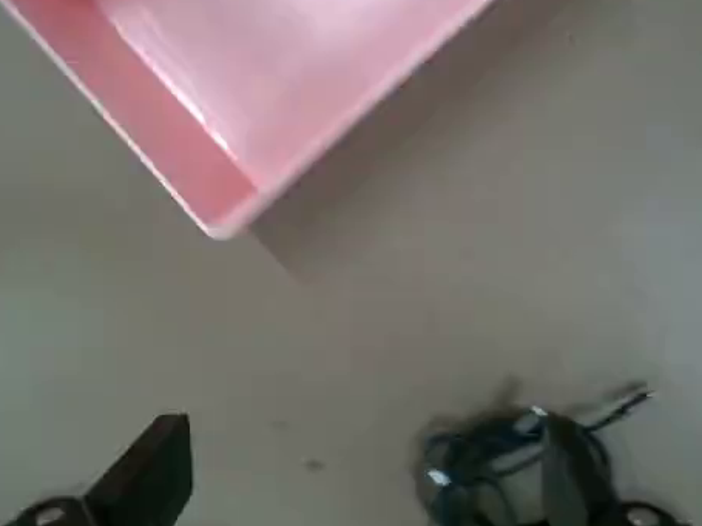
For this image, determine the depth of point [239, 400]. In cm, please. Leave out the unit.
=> 52.1
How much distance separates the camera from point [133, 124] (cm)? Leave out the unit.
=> 39.7
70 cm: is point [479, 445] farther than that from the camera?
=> No.
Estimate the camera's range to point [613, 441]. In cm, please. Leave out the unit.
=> 46.8
